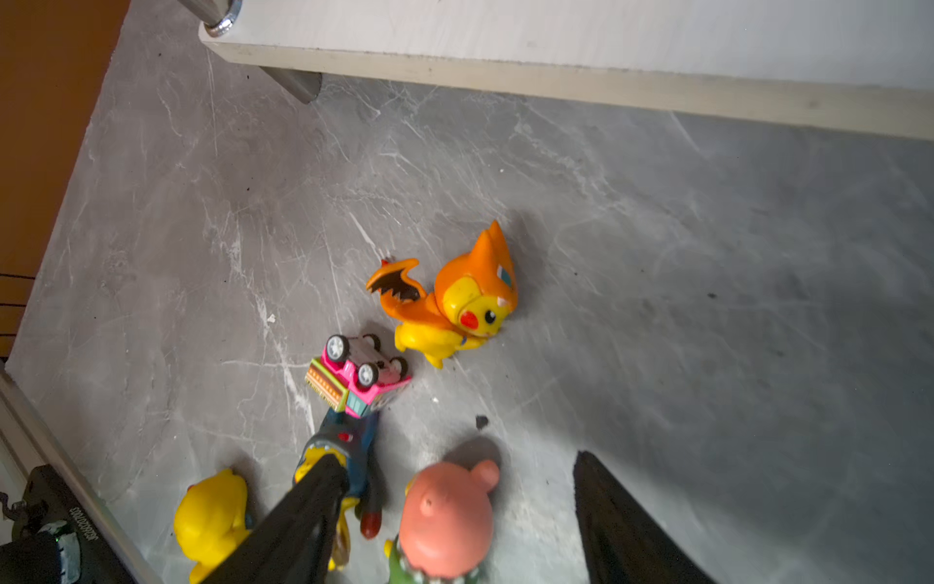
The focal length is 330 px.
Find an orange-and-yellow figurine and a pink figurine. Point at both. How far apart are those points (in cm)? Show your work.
Orange-and-yellow figurine: pixel (449, 319), depth ≈ 14.4 cm
Pink figurine: pixel (439, 548), depth ≈ 13.0 cm
Gap in the image plane ≈ 8.4 cm
Depth gap = 14.4 − 13.0 = 1.4 cm
Straight-line distance = √(gap in the image plane² + depth gap²) = √(8.4² + 1.4²) = 8.5 cm
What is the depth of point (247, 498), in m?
0.22
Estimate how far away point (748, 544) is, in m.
0.12
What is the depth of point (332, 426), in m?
0.18
